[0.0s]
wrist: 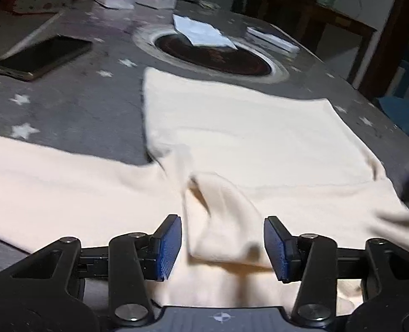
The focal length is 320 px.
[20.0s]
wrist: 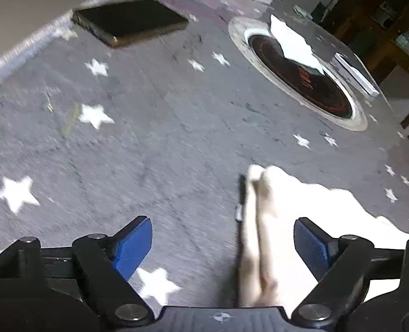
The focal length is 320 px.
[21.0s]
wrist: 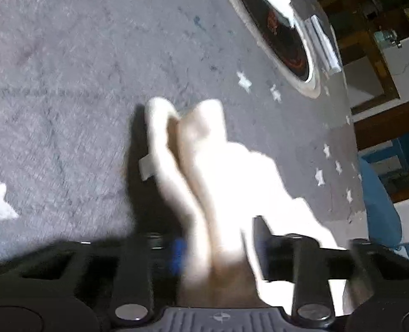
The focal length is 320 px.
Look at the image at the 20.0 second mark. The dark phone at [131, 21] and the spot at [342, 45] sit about 36.2 in from each other.
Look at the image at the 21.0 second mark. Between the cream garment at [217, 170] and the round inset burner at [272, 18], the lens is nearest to the cream garment.
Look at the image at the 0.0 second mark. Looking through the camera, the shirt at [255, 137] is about 12.9 in away.
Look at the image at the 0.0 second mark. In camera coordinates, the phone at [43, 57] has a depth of 14.4 in.
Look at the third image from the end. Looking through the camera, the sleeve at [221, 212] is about 7.5 in away.
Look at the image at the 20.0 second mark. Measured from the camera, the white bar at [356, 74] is 28.1 in away.
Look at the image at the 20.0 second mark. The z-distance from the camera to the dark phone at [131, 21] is 13.0 in.
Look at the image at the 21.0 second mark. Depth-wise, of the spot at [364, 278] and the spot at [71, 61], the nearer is the spot at [364, 278].
